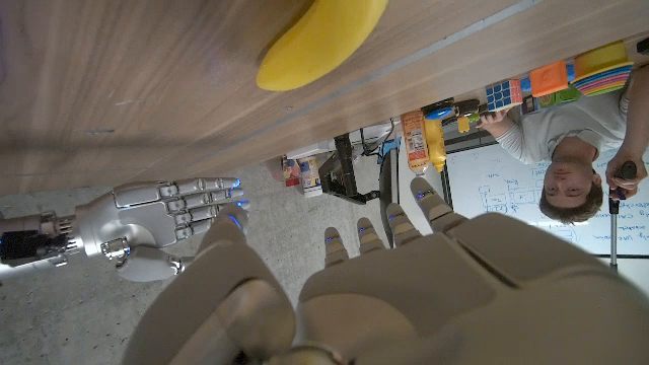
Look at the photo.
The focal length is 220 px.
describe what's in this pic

An upside-down wrist camera view shows a beige robot hand in front, a silver robot hand to the left, a wooden table with a banana and other items, and a person by a whiteboard.

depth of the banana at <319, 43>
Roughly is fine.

~14 cm

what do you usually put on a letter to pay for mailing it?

a postage stamp

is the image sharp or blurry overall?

It's a bit soft, but most things are still clear enough to make out.

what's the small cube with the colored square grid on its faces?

It's a Rubik's cube style puzzle.

